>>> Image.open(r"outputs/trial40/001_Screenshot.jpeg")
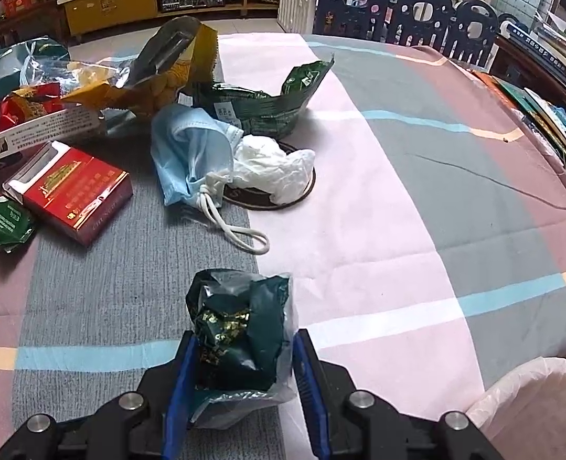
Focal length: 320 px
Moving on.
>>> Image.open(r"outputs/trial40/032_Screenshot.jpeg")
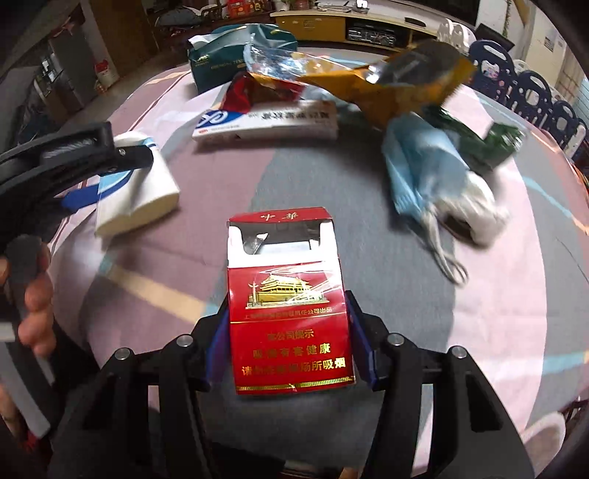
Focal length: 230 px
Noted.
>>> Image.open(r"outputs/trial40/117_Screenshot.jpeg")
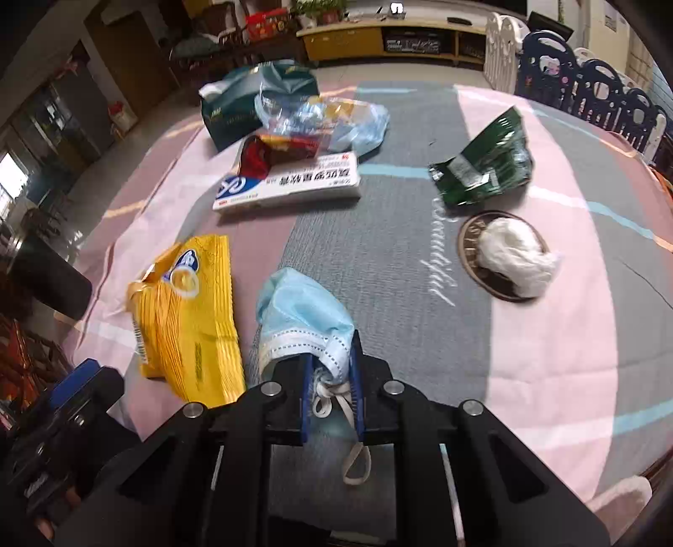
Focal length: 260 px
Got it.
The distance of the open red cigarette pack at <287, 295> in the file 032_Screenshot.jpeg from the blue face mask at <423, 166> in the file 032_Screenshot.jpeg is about 0.122 metres.
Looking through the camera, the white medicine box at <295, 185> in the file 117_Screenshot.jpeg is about 0.201 metres away.
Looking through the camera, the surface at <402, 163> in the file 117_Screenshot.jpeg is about 0.221 metres away.
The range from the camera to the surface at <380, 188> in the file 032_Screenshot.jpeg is 0.159 metres.
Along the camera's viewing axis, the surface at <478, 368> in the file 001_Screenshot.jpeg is 0.163 metres out.
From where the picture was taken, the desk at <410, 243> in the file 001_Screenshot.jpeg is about 0.215 metres away.
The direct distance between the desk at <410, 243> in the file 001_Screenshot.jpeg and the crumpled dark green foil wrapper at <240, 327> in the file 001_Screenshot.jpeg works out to 0.155 metres.
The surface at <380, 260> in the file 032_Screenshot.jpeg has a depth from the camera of 0.134 metres.
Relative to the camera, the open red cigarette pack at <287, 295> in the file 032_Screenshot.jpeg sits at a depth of 0.101 metres.
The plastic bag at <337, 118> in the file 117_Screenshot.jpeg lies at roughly 0.227 metres from the camera.
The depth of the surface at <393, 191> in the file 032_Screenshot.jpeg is 0.142 metres.
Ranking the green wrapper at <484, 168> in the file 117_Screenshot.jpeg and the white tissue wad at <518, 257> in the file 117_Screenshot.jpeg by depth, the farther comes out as the green wrapper.
